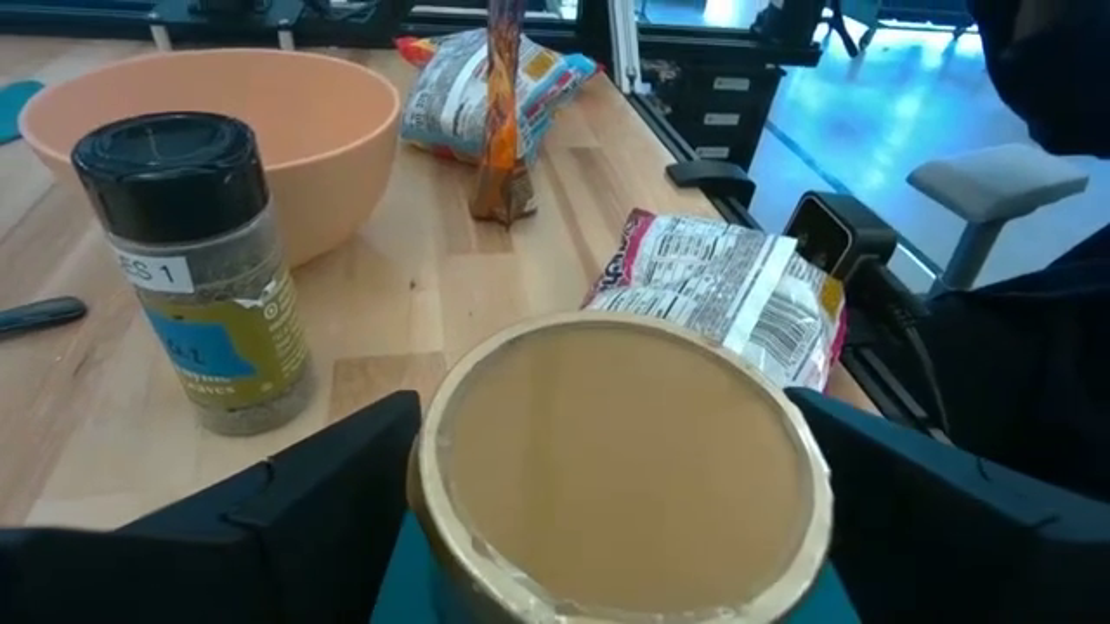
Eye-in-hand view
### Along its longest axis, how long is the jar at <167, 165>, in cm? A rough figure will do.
~11 cm.

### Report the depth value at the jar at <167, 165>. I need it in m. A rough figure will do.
~0.15 m.

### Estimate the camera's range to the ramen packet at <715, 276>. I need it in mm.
~228 mm.

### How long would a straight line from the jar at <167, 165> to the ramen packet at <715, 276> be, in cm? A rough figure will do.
~19 cm.

